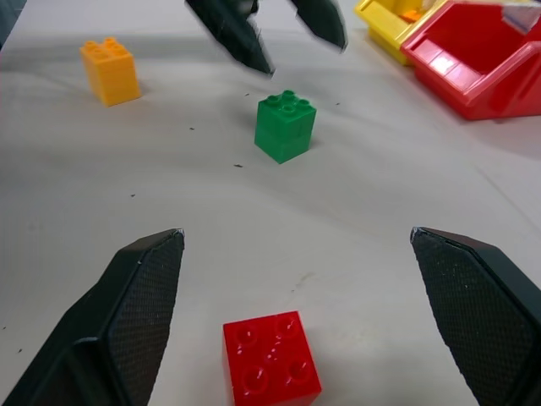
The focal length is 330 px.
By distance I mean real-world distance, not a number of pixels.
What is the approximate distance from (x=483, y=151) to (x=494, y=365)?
0.939 ft

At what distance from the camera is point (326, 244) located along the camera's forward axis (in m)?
0.202

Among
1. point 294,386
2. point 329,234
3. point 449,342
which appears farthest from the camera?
point 329,234

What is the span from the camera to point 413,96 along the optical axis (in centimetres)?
35.3

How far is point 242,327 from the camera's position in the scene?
128 mm

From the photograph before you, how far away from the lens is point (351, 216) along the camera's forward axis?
22.1cm

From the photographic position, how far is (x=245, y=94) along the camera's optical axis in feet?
1.010

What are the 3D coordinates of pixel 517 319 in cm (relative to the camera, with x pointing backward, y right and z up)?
(-6.1, 4.6, -2.1)

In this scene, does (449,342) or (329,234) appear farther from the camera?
(329,234)

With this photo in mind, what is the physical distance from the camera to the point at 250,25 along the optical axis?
0.705 ft

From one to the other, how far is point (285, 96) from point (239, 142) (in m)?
0.050

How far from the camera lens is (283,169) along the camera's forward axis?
0.247 meters

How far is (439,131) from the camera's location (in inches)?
12.27

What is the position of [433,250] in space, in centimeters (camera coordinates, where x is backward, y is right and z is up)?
(-9.1, 4.6, -1.3)

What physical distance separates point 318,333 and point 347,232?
71 mm

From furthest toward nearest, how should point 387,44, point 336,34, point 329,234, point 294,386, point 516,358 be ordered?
point 387,44 > point 336,34 > point 329,234 > point 294,386 > point 516,358

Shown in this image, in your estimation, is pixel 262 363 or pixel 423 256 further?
pixel 262 363

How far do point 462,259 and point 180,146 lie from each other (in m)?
0.213

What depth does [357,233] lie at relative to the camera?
0.693 feet

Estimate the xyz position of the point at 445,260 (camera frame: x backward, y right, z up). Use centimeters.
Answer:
(-8.5, 4.6, -1.4)

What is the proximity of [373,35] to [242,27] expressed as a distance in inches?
11.44

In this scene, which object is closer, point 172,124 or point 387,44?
point 172,124

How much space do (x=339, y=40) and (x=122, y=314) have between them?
260 millimetres
